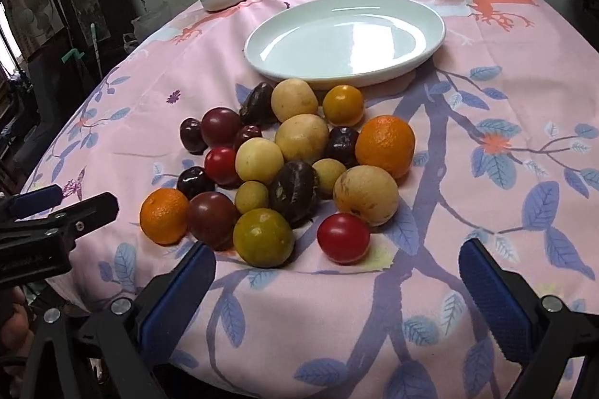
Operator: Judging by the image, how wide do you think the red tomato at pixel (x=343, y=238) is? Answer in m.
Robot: ~0.032 meters.
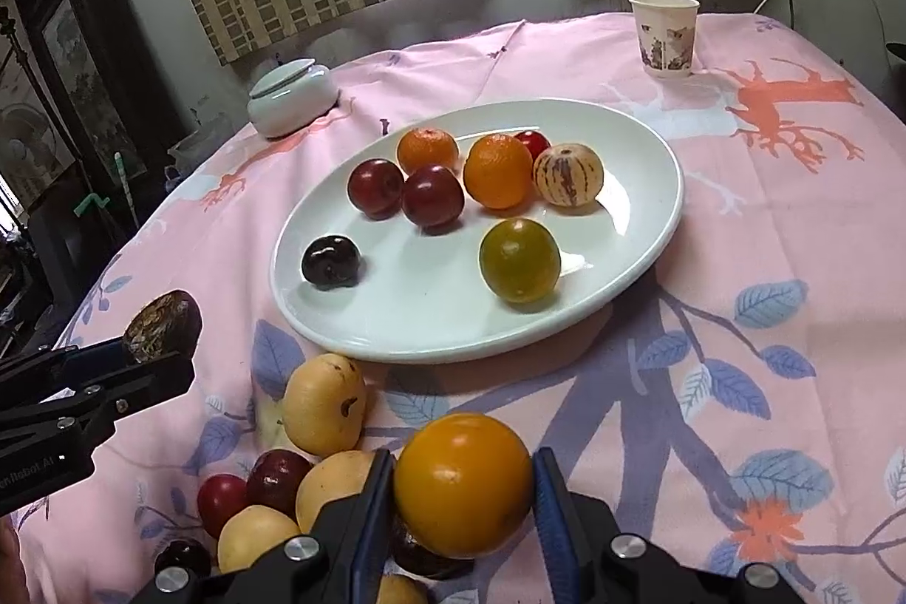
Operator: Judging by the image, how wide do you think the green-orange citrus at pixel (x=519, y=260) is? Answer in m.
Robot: ~0.038 meters.
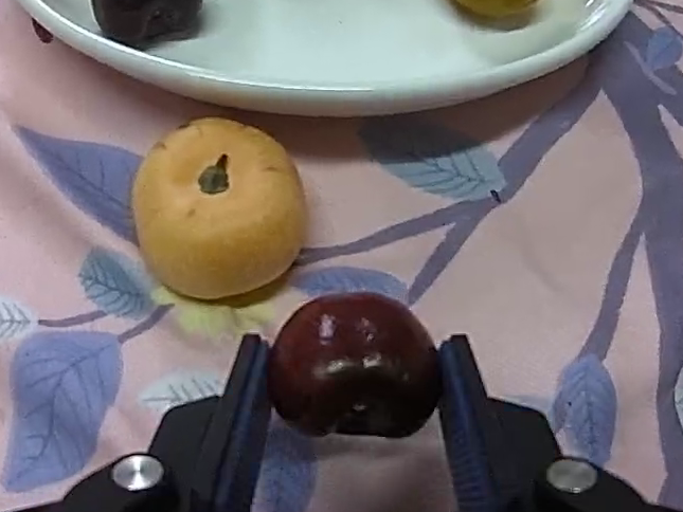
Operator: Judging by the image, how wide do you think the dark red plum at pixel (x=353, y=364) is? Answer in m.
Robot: ~0.031 meters.
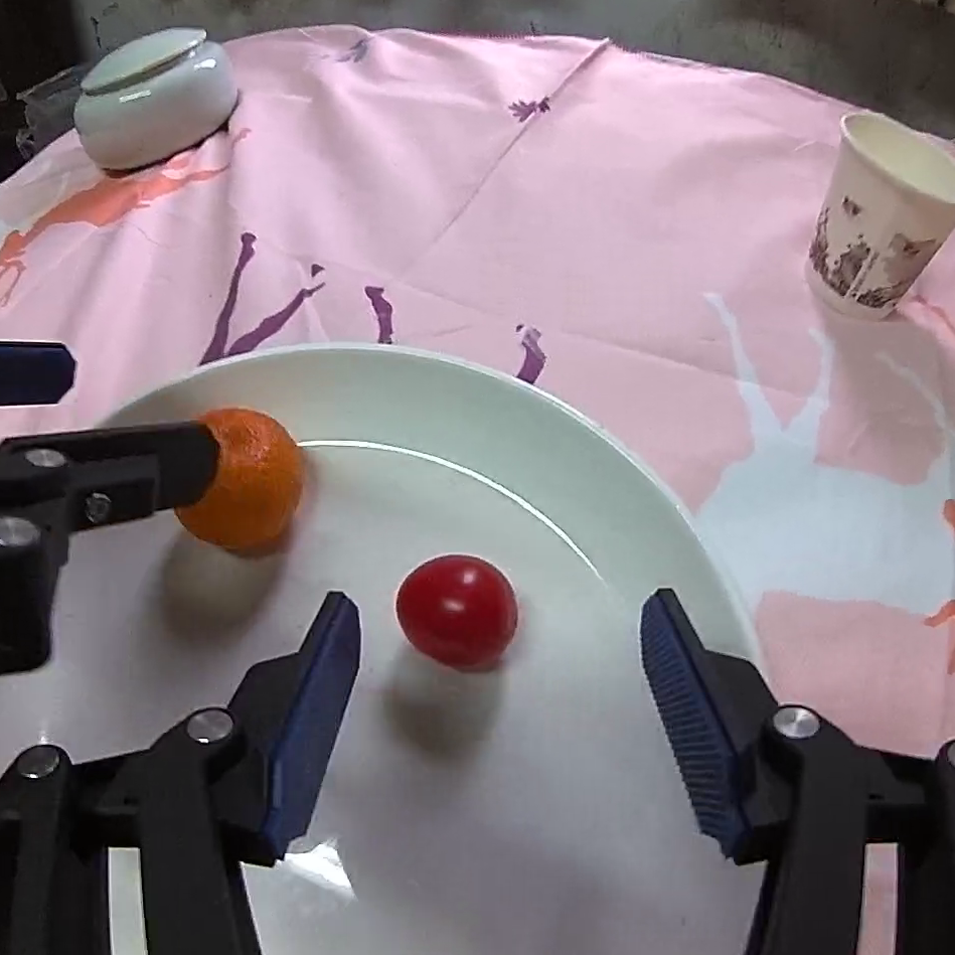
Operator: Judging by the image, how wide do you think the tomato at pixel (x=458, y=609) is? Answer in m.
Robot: ~0.032 meters.
